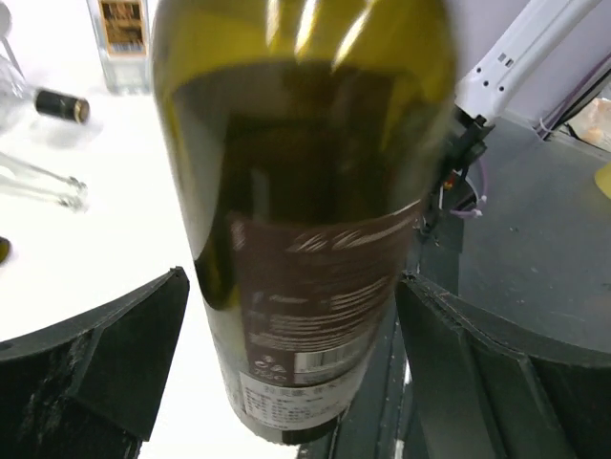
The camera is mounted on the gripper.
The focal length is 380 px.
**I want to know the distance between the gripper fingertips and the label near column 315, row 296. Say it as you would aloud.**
Five centimetres

